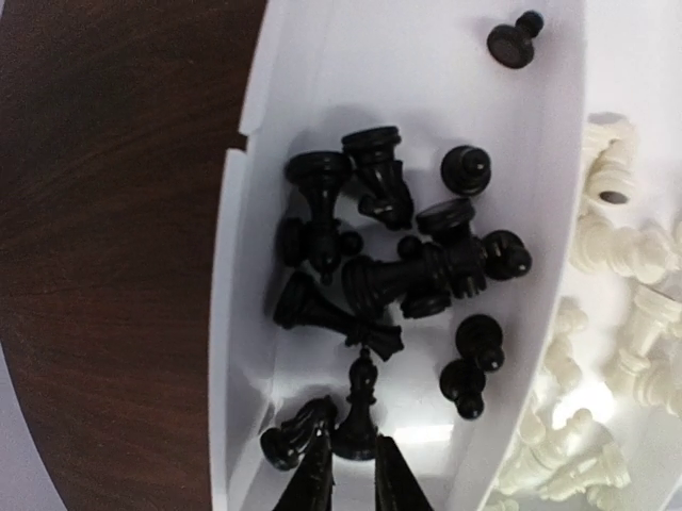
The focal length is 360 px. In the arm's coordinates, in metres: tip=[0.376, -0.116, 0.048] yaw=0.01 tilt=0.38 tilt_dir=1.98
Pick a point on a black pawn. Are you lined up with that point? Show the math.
Black pawn: at (480, 332)
Spot straight below the gripper: (363, 420)
Error right in the picture ≈ 0.035 m
Error up in the picture ≈ 0.032 m
Picture right, in the arm's axes = (cos(yaw), sin(yaw)) = (cos(0.01), sin(0.01)) = (1.000, 0.010)
Picture up, in the arm's axes = (-sin(yaw), cos(yaw)) = (-0.010, 1.000)
Move = error right · picture right + error up · picture up = 0.035 · (1.000, 0.010) + 0.032 · (-0.010, 1.000) = (0.035, 0.032) m
New position = tip + move = (0.376, -0.116) + (0.035, 0.032) = (0.411, -0.084) m
Length of the move = √(0.035² + 0.032²) = 0.047 m
Lined up (within 0.02 m)? 0.047 ≥ 0.02, so no
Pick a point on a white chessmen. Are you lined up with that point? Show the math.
White chessmen: at (607, 468)
Spot straight below the gripper: (363, 420)
Error right in the picture ≈ 0.095 m
Error up in the picture ≈ -0.024 m
Picture right, in the arm's axes = (cos(yaw), sin(yaw)) = (cos(0.01), sin(0.01)) = (1.000, 0.010)
Picture up, in the arm's axes = (-sin(yaw), cos(yaw)) = (-0.010, 1.000)
Move = error right · picture right + error up · picture up = 0.095 · (1.000, 0.010) + (-0.024) · (-0.010, 1.000) = (0.095, -0.023) m
New position = tip + move = (0.376, -0.116) + (0.095, -0.023) = (0.471, -0.139) m
Length of the move = √(0.095² + (-0.023)²) = 0.098 m
Lined up (within 0.02 m)? 0.098 ≥ 0.02, so no
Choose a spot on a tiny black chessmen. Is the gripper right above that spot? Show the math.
Tiny black chessmen: at (370, 148)
Spot straight below the gripper: (363, 420)
Error right in the picture ≈ 0.002 m
Error up in the picture ≈ 0.085 m
Picture right, in the arm's axes = (cos(yaw), sin(yaw)) = (cos(0.01), sin(0.01)) = (1.000, 0.010)
Picture up, in the arm's axes = (-sin(yaw), cos(yaw)) = (-0.010, 1.000)
Move = error right · picture right + error up · picture up = 0.002 · (1.000, 0.010) + 0.085 · (-0.010, 1.000) = (0.001, 0.085) m
New position = tip + move = (0.376, -0.116) + (0.001, 0.085) = (0.377, -0.031) m
Length of the move = √(0.001² + 0.085²) = 0.085 m
Lined up (within 0.02 m)? 0.085 ≥ 0.02, so no
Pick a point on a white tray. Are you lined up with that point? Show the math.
White tray: at (342, 66)
Spot straight below the gripper: (363, 420)
Error right in the picture ≈ -0.009 m
Error up in the picture ≈ 0.118 m
Picture right, in the arm's axes = (cos(yaw), sin(yaw)) = (cos(0.01), sin(0.01)) = (1.000, 0.010)
Picture up, in the arm's axes = (-sin(yaw), cos(yaw)) = (-0.010, 1.000)
Move = error right · picture right + error up · picture up = -0.009 · (1.000, 0.010) + 0.118 · (-0.010, 1.000) = (-0.010, 0.118) m
New position = tip + move = (0.376, -0.116) + (-0.010, 0.118) = (0.366, 0.002) m
Length of the move = √((-0.010)² + 0.118²) = 0.118 m
Lined up (within 0.02 m)? 0.118 ≥ 0.02, so no
